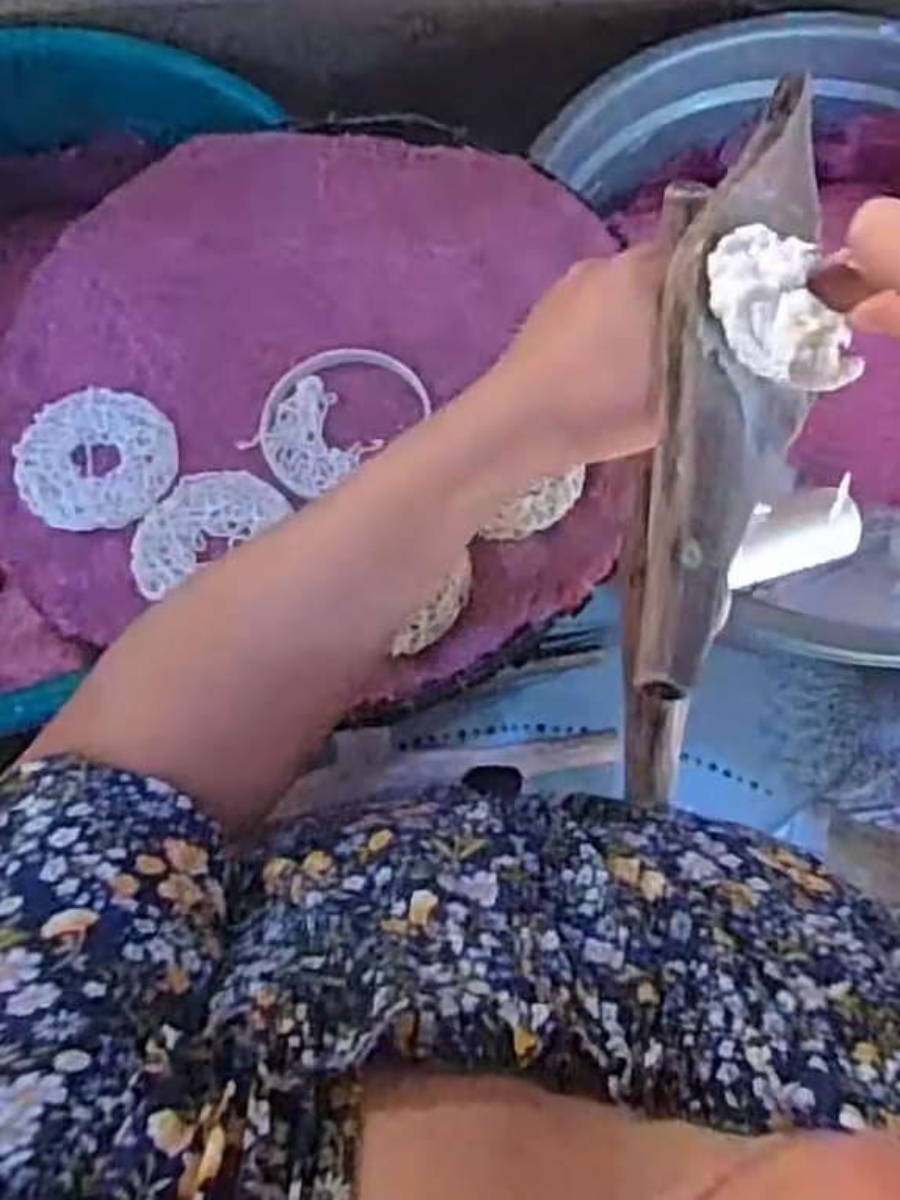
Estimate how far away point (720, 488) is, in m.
0.319
